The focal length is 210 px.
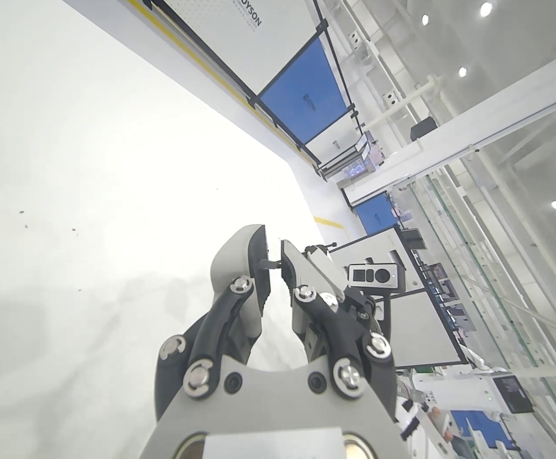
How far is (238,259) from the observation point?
10.6 centimetres

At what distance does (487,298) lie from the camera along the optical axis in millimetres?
3489

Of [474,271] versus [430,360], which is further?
[474,271]

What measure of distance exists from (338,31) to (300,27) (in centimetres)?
269.8

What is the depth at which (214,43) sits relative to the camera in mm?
1901

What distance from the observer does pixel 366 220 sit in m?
4.201

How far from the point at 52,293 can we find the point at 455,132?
398.8 cm

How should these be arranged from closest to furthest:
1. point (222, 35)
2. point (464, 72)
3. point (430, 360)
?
1. point (430, 360)
2. point (222, 35)
3. point (464, 72)

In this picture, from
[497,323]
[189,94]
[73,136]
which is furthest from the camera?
[497,323]

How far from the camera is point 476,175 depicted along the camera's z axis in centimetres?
345.9

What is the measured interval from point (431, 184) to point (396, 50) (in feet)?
8.407

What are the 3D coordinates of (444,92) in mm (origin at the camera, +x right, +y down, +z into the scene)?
(2848, -2355, 3525)

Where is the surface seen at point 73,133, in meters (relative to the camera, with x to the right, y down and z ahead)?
(-0.197, -0.093, 0.190)

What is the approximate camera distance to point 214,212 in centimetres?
30.6

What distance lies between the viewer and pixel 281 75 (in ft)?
7.621

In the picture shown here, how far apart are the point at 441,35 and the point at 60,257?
4.947 metres

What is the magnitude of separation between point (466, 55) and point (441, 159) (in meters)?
1.482

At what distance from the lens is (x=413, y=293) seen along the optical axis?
0.872 m

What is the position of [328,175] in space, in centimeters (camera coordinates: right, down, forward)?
(103.7, -108.2, 415.7)

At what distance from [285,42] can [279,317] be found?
2.615 meters

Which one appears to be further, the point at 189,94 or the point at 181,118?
the point at 189,94

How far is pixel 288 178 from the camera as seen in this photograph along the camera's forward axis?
0.651m

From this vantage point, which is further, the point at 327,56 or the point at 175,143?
the point at 327,56
